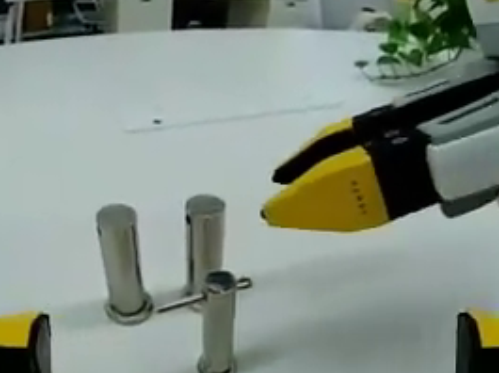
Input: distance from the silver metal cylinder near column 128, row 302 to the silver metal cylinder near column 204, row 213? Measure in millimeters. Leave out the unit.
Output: 65
